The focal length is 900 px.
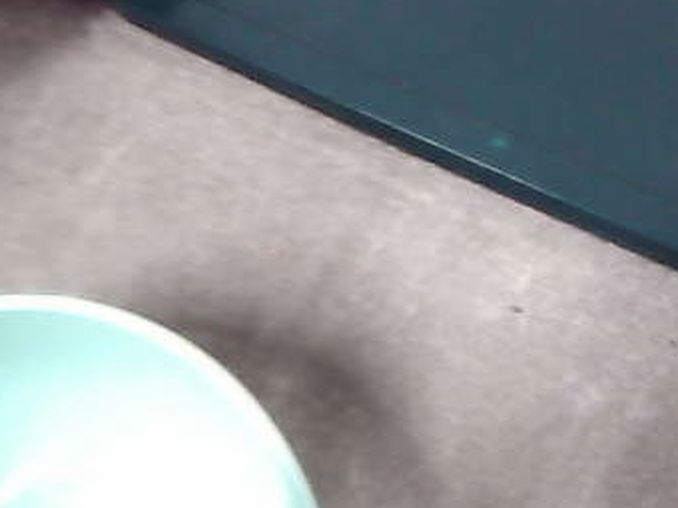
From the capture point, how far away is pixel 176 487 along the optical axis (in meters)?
0.20

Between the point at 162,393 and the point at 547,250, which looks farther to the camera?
the point at 547,250

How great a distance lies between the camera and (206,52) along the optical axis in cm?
24.0

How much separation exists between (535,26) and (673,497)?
0.12 meters

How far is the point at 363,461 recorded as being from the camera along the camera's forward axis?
203 millimetres

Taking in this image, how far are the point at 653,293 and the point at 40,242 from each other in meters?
0.15

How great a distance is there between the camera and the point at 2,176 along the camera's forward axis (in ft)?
0.78

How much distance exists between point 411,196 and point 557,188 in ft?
0.11

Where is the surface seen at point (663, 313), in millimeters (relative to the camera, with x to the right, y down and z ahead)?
(73, 14, 209)

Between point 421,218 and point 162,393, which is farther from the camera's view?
point 421,218

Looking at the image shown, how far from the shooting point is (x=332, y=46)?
236mm

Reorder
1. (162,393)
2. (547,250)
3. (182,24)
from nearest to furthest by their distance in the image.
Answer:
(162,393) → (547,250) → (182,24)

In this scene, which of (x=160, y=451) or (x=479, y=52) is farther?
(x=479, y=52)

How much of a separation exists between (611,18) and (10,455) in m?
0.18

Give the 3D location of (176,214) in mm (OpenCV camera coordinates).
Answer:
(-41, -10, 229)

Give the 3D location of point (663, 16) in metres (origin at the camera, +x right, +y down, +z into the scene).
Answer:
(0.078, -0.057, 0.230)

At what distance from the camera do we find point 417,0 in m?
0.24

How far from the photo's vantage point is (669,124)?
0.723 ft

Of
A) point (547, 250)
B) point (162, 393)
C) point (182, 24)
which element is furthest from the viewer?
point (182, 24)

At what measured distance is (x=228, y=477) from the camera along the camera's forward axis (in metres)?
0.20

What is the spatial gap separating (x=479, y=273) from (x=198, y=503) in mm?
85

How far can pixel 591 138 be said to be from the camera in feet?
0.72

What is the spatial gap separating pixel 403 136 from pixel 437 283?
0.123ft
